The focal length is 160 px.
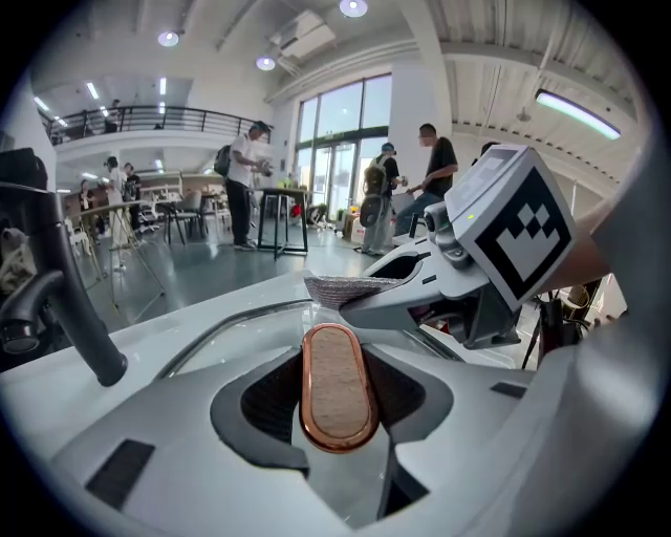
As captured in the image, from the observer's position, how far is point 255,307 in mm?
208

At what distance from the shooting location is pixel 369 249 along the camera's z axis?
2318 mm

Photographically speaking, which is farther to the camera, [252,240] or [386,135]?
[386,135]

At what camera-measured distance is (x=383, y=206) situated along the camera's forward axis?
2079mm

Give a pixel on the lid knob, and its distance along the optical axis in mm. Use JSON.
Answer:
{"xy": [338, 387], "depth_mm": 73}

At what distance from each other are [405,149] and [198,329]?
12.577 feet

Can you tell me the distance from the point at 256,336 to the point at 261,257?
1.722 m

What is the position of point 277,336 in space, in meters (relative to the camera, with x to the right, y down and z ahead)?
(-0.066, 0.086, 0.177)

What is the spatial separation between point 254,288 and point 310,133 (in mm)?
5689

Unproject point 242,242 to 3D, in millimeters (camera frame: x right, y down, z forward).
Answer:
(-1183, -299, 1939)

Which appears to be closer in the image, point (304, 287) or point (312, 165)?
point (304, 287)

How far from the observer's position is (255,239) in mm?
2095

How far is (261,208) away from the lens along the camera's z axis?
5.645 ft

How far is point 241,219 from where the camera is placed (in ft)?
5.824

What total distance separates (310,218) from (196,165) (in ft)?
13.552

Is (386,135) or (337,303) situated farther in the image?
(386,135)

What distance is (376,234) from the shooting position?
2.222 metres

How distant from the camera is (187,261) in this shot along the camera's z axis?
1.369 metres
